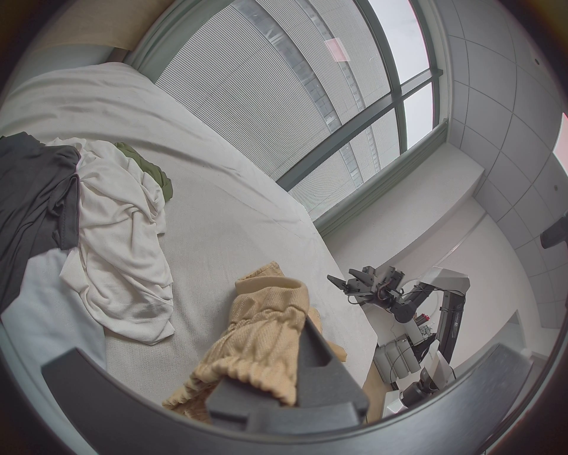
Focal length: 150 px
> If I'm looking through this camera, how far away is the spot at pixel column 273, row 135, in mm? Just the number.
1160
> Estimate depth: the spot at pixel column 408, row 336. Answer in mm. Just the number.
1540
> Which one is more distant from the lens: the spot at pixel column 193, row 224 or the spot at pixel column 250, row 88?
spot at pixel column 250, row 88
